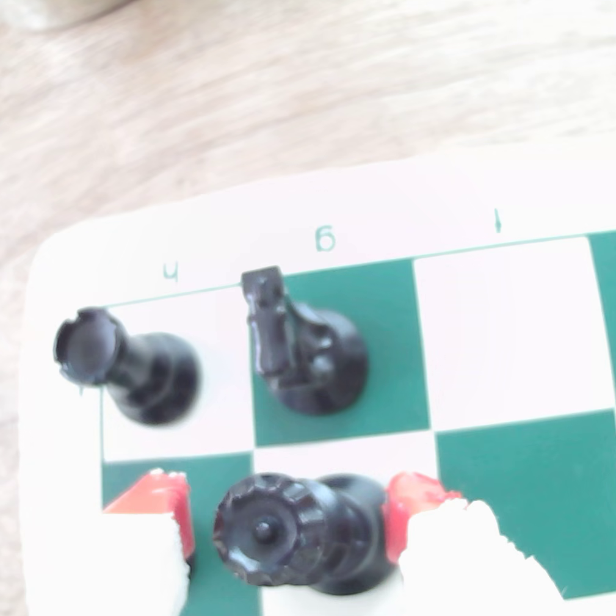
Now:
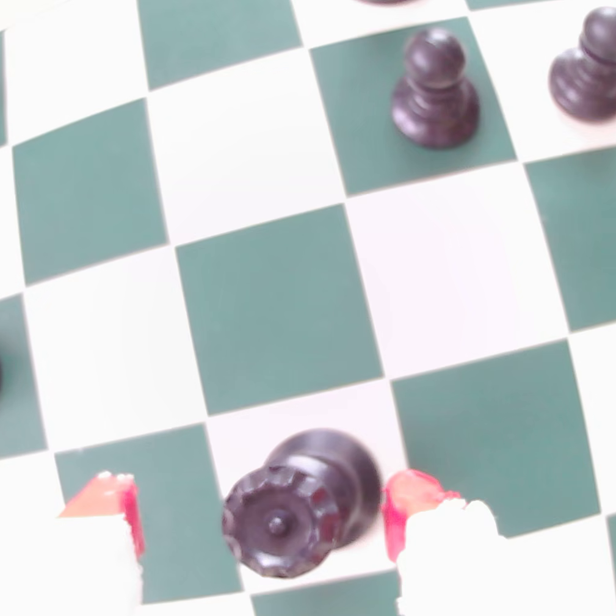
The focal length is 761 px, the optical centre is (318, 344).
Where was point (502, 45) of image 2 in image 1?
out of view
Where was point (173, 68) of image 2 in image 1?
out of view
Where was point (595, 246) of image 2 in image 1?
out of view
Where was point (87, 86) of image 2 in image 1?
[542, 378]
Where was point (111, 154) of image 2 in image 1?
[573, 476]
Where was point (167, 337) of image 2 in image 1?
out of view
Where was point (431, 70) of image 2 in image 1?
out of view
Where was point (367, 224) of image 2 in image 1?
out of view
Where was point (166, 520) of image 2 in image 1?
out of view
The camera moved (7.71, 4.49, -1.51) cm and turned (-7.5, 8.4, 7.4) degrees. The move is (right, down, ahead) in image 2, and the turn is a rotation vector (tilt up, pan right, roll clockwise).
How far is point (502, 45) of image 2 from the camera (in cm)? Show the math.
Same point in image 1: out of view, so can't triangulate
Estimated depth ≈ 15.1 cm
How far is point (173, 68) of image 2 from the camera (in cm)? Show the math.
Same point in image 1: out of view, so can't triangulate
Estimated depth ≈ 16.0 cm
